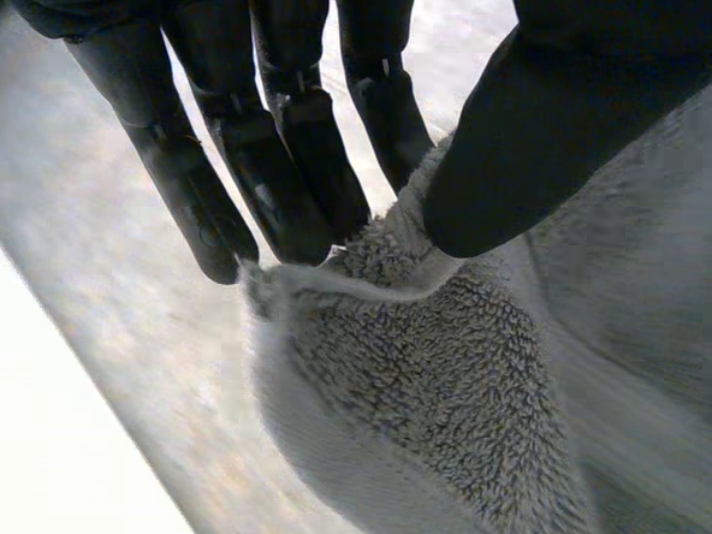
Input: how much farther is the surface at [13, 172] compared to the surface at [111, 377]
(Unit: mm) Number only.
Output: 219
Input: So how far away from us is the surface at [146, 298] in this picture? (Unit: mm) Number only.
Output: 686
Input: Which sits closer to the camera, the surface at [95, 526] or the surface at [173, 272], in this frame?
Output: surface at [95, 526]
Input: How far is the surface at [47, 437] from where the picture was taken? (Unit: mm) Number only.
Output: 594
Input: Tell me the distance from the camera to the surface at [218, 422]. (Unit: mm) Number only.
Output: 588
